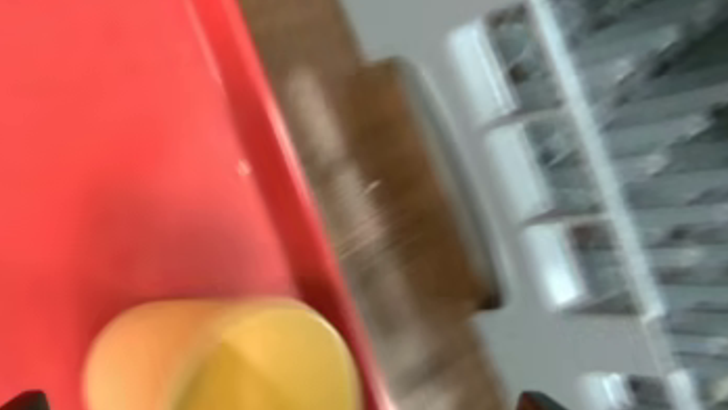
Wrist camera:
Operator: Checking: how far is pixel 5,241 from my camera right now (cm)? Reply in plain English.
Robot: The camera sees pixel 5,241 at a depth of 24.2 centimetres.
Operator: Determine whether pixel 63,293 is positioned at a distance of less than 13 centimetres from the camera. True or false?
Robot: false
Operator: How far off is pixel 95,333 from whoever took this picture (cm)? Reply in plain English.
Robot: The estimated depth of pixel 95,333 from the camera is 26.0 centimetres.
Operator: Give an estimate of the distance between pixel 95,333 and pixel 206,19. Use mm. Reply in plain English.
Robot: Taking depth into account, pixel 95,333 and pixel 206,19 are 144 millimetres apart.
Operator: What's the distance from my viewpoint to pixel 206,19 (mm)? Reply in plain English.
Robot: Relative to the camera, pixel 206,19 sits at a depth of 297 millimetres.
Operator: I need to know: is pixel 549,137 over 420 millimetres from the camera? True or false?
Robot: false
